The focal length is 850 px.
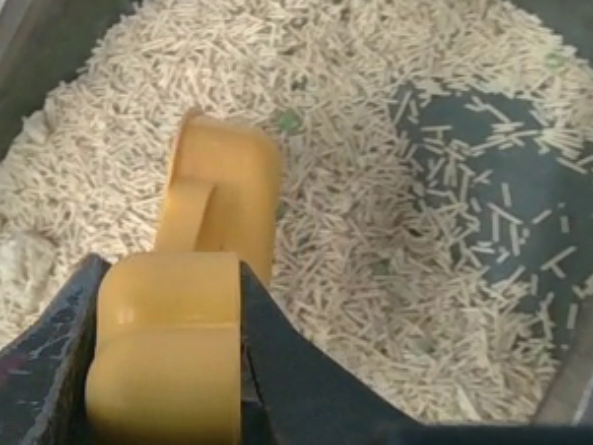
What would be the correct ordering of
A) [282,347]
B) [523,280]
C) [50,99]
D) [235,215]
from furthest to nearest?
[50,99] → [523,280] → [235,215] → [282,347]

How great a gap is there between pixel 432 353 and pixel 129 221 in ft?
0.41

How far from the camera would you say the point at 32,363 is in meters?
0.10

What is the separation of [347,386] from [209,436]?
20 millimetres

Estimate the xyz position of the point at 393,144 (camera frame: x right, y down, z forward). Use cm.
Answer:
(3.6, -3.1, 33.8)

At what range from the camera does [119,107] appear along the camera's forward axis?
34.2 cm

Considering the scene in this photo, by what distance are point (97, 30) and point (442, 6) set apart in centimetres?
13.8

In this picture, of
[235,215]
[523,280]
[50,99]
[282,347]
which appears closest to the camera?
[282,347]

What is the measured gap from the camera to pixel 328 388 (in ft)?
0.31

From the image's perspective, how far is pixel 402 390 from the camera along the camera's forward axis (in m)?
0.31

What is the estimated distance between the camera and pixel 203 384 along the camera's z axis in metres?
0.11

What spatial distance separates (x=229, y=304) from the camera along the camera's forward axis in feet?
0.42

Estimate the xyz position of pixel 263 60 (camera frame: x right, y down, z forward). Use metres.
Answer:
(-0.015, -0.066, 0.342)

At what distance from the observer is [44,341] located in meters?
0.11

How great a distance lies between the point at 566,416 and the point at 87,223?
195 millimetres

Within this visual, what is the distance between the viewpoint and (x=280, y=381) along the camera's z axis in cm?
9.7

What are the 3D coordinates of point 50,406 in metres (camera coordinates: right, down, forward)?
(-0.026, 0.019, 0.088)

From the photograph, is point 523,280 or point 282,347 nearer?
point 282,347

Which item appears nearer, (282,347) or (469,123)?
(282,347)

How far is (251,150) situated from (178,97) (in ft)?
0.43

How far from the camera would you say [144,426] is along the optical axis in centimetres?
10.3

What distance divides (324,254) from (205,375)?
0.726 ft
